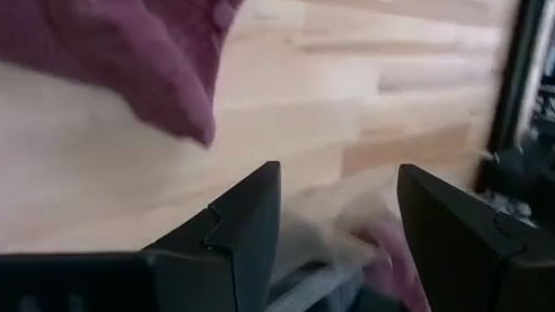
### State whether the maroon hat at <123, 4> appears left or right of the gripper.
left

### Along the viewing direction, how far away is the maroon hat at <123, 4>? No need to be exact.
175 mm

### Which way, up or down in the wrist camera picture, should the jaws move so they point straight at the maroon hat at <123, 4>?
up

